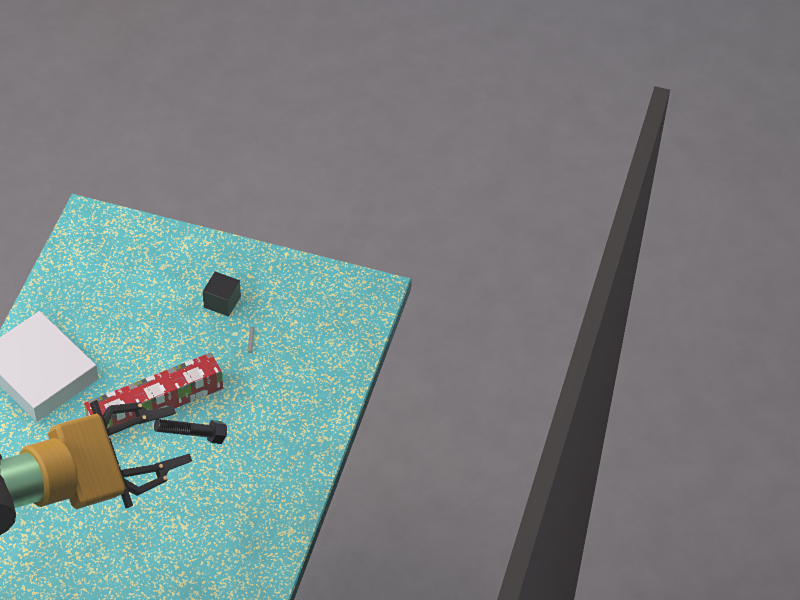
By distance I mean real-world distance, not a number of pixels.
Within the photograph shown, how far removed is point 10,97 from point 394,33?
34.05 inches

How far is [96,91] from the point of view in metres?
4.401

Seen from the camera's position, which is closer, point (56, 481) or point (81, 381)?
point (56, 481)

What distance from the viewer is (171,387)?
2729 mm

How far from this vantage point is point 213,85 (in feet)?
14.504

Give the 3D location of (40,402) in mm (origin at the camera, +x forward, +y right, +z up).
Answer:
(2720, -486, -139)

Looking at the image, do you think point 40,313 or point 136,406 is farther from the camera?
point 40,313

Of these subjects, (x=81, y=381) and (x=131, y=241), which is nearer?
(x=81, y=381)

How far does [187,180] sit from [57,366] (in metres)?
1.534

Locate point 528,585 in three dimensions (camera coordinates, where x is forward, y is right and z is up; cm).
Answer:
(215.6, 13.8, -30.6)

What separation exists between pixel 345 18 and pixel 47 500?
2.473 meters

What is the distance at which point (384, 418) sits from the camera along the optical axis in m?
3.893

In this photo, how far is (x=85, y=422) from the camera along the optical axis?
2.308 metres

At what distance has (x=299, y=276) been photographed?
2906 millimetres

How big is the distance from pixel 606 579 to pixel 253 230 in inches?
41.90

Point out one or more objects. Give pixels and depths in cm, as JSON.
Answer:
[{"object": "box", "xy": [42, 366], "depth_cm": 275.6}]

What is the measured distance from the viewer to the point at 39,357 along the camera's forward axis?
2.765 metres

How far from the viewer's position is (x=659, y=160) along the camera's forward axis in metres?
4.318
